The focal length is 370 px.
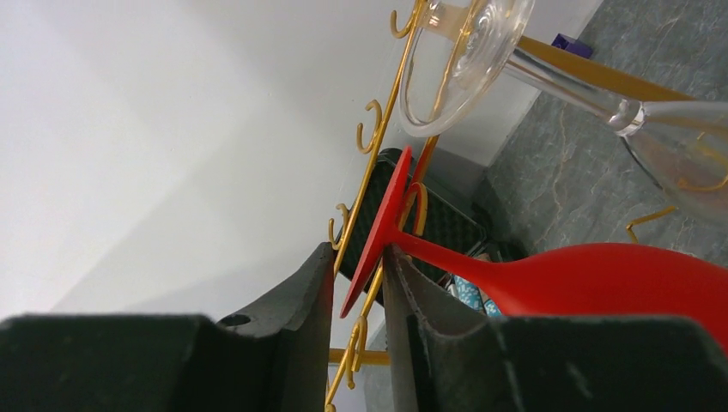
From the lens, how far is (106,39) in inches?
19.20

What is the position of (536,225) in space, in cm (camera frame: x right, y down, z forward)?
(25.3, 2.6, 53.5)

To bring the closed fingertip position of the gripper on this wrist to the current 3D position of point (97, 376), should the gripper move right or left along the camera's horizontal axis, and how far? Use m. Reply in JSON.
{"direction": "left", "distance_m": 0.021}

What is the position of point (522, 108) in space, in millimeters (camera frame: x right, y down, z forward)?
(261, -161, 602)

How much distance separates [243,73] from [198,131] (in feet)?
0.428

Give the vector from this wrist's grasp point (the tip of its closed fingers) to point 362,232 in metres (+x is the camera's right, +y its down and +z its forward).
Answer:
(0.003, 0.031, 0.560)

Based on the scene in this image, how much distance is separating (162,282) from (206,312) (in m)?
0.147

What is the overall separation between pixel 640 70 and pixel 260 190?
1.933ft

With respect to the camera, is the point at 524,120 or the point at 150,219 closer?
the point at 524,120

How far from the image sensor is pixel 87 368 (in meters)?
0.031

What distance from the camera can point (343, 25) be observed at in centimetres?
50.4

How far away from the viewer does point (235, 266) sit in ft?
2.724

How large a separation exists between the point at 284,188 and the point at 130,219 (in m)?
0.304

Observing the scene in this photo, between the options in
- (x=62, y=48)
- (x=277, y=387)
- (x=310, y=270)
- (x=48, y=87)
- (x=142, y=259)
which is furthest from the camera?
(x=142, y=259)

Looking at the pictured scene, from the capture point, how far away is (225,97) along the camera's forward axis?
1.842ft

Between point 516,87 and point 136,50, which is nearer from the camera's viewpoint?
point 136,50

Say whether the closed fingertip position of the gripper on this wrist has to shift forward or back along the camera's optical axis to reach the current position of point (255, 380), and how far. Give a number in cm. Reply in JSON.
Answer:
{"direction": "back", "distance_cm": 9.5}

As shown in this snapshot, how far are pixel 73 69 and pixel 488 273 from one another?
0.619 m

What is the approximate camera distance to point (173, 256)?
0.787 meters

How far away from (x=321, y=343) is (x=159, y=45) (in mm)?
535

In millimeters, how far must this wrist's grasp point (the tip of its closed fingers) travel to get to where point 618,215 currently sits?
399

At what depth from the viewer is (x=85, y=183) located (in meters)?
0.640

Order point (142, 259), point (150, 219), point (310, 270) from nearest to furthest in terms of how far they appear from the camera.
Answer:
point (310, 270), point (150, 219), point (142, 259)

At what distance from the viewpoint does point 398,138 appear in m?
0.632

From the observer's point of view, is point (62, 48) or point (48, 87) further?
point (48, 87)

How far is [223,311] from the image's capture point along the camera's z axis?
94.0 cm

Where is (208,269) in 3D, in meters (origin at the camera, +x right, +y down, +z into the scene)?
(-0.344, 0.138, 0.826)
